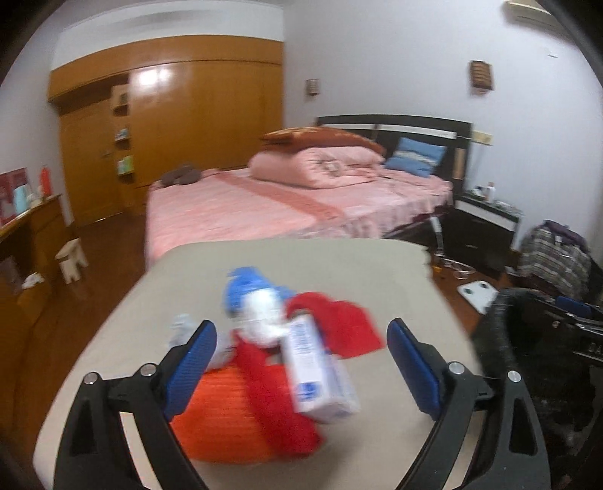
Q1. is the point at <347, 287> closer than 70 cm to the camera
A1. Yes.

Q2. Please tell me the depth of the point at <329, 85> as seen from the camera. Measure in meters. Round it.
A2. 2.24 m.

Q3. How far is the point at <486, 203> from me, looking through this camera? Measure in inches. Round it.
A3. 44 in.

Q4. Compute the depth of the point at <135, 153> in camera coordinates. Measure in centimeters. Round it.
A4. 215 cm.

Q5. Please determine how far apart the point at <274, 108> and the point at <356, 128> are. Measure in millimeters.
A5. 1595 mm.

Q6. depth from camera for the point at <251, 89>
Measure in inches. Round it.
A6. 104 in.

